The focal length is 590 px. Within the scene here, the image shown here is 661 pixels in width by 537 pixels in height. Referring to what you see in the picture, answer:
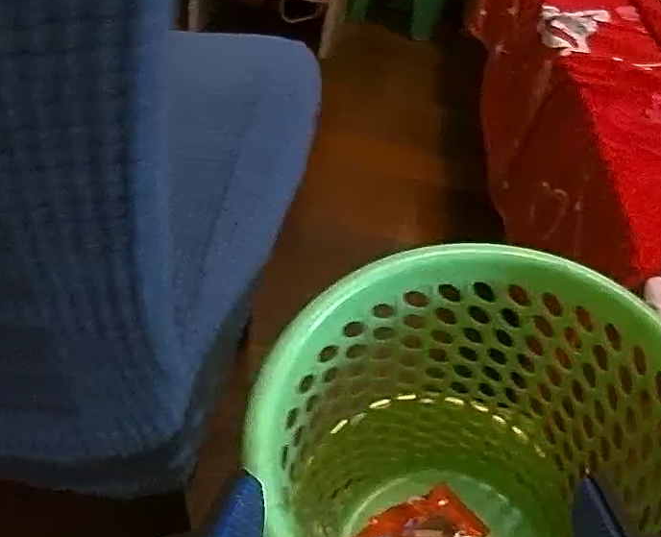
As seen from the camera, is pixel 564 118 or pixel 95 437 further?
pixel 564 118

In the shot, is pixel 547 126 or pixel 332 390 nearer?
pixel 332 390

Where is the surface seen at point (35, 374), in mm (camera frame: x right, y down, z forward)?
(-118, 38, 212)

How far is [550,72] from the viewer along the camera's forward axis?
682 mm

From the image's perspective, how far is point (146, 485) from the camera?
0.312 meters

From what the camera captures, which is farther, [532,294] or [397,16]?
[397,16]

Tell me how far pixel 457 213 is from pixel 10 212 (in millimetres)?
1023

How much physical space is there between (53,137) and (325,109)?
120.3 cm

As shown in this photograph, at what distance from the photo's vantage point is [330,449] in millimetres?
443

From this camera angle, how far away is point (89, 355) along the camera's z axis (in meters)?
0.206

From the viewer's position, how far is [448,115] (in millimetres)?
1338

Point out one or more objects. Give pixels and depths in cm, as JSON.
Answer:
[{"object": "green stool", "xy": [426, 7], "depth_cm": 151.0}, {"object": "red cover", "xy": [655, 75], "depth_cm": 59.2}, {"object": "green perforated wastebasket", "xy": [655, 382], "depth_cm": 32.2}]

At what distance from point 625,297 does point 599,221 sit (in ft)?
0.574

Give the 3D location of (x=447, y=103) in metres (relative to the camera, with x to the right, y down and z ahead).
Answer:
(0.270, -0.401, 1.369)

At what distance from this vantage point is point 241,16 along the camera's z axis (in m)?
1.469

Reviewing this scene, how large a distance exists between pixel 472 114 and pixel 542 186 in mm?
760

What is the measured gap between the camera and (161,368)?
234mm

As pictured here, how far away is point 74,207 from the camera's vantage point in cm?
14.4
